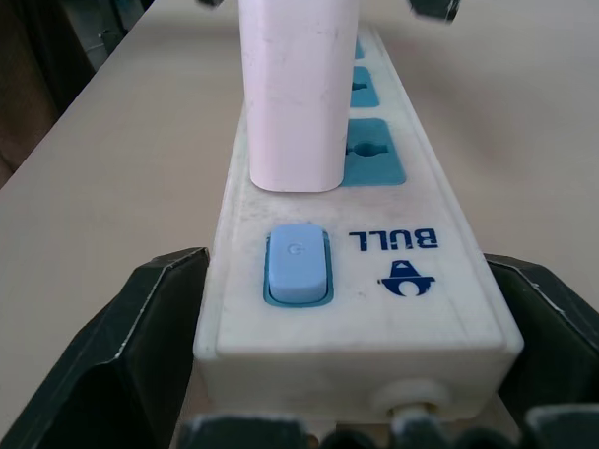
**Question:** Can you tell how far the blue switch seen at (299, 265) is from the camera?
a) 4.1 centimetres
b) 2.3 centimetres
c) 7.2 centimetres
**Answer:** c

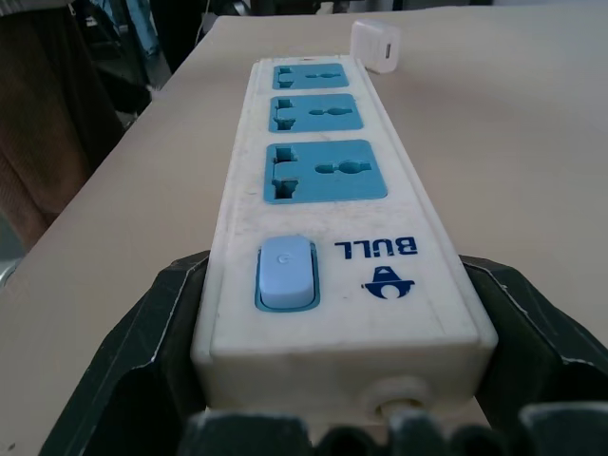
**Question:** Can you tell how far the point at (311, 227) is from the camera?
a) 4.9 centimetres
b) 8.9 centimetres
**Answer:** b

